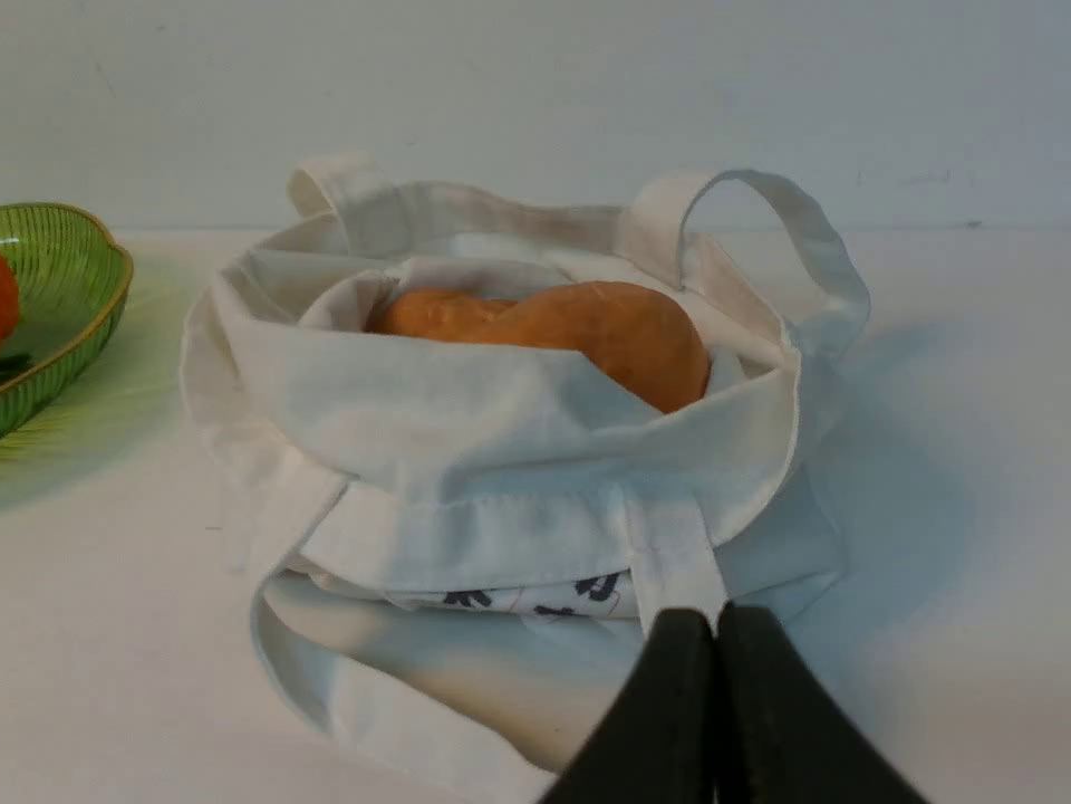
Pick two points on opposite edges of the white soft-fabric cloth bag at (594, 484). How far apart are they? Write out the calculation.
Physical size ≈ 20.1 cm
Endpoints: (223, 469), (816, 494)
Apparent size = √((816 − 223)² + (494 − 469)²) = 594 px
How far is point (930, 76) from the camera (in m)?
0.56
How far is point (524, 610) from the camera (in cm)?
30.8
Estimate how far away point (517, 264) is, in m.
0.43
